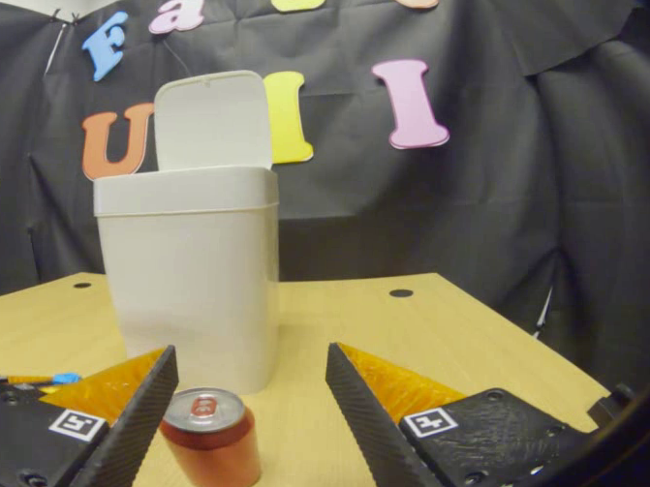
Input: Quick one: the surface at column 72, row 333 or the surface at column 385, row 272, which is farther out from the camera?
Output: The surface at column 385, row 272
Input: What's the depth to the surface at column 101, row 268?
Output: 875 millimeters
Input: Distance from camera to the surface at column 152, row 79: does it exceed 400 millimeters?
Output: Yep
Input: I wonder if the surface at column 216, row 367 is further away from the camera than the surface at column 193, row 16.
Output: Nope
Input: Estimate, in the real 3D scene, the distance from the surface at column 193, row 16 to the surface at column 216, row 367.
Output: 1222 millimeters
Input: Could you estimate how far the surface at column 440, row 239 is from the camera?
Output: 824 millimeters
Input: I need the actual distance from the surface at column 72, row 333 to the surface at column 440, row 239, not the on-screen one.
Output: 897 millimeters
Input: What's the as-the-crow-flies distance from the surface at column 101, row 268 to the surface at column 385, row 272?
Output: 944 millimeters
